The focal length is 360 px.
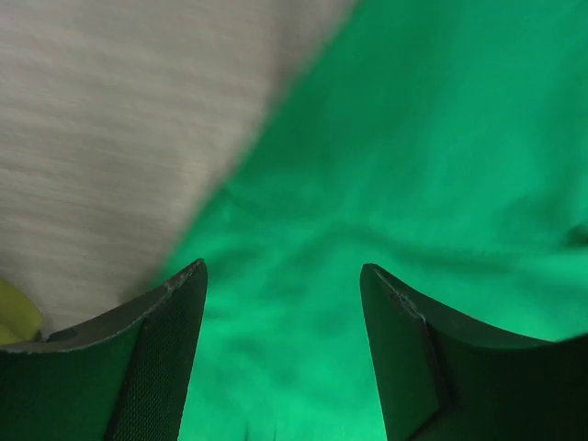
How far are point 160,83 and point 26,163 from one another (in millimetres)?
81

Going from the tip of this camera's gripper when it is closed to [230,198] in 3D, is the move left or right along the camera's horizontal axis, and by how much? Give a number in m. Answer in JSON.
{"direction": "left", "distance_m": 0.030}

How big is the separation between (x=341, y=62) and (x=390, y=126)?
0.120ft

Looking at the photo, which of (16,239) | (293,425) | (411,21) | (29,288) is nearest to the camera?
(411,21)

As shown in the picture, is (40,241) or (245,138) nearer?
(245,138)

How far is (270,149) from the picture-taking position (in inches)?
6.72

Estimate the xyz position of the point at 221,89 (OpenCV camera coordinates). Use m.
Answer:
(-0.031, -0.057, 0.155)

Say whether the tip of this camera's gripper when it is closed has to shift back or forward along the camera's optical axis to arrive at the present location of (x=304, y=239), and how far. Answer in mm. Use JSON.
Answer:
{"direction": "forward", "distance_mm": 51}

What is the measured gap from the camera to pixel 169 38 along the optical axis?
0.143 meters

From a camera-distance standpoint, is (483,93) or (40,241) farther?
(40,241)

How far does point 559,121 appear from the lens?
0.537ft

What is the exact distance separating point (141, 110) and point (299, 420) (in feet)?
0.904

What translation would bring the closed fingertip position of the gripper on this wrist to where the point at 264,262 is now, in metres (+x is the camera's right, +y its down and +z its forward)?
(-0.014, 0.005, 0.060)

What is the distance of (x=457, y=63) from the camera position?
15.0 cm

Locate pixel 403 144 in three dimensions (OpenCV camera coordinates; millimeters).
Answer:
(51, -37, 170)

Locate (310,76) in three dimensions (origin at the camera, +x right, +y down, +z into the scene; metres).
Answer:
(0.007, -0.062, 0.152)

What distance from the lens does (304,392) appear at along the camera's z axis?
284 mm

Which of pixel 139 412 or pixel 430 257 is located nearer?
pixel 139 412

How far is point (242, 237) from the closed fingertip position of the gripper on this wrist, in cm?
5.7

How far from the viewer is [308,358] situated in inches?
10.22

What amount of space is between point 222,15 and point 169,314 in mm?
113

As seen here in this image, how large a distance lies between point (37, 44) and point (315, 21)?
112 mm

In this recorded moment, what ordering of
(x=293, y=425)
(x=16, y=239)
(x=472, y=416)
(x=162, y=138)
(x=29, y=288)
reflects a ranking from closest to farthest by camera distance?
(x=472, y=416) → (x=162, y=138) → (x=16, y=239) → (x=29, y=288) → (x=293, y=425)

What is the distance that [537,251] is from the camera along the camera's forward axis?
20.8 cm

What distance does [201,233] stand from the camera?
0.646 ft

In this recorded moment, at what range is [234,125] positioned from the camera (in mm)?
164

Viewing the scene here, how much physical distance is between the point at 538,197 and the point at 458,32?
0.098 metres
